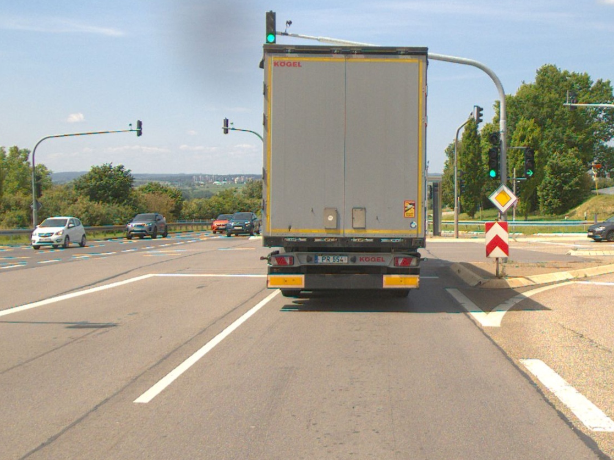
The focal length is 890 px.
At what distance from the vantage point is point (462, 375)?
8353 millimetres

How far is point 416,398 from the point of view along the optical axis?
736cm

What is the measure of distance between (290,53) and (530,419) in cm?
807

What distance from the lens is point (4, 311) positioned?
13.7 m

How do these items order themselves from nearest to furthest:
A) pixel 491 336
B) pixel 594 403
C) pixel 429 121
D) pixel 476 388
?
pixel 594 403
pixel 476 388
pixel 491 336
pixel 429 121

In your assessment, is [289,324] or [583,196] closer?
[289,324]

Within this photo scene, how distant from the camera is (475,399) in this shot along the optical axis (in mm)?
7256

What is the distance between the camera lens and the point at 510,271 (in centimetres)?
2097

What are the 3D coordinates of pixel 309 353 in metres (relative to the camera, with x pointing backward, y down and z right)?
(-9.71, 1.27, 0.03)

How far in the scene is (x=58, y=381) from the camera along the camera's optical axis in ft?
26.9

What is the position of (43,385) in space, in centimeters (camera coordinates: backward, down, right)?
(-800, 129, -229)

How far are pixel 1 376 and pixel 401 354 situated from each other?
401 cm

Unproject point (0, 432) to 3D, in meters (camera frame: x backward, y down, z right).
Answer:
(-6.29, 1.31, -2.09)

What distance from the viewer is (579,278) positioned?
21.2 meters

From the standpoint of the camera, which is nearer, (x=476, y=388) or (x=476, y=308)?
(x=476, y=388)

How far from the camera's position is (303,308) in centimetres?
1412

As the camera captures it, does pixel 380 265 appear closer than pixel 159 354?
No

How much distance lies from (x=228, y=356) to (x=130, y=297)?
22.5 feet

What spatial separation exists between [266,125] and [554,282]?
902cm

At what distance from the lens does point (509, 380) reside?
8.04 metres

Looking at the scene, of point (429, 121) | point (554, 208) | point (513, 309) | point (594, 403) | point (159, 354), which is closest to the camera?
point (594, 403)

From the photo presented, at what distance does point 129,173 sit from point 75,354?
68324 millimetres

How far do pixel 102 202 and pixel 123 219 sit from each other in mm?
3805
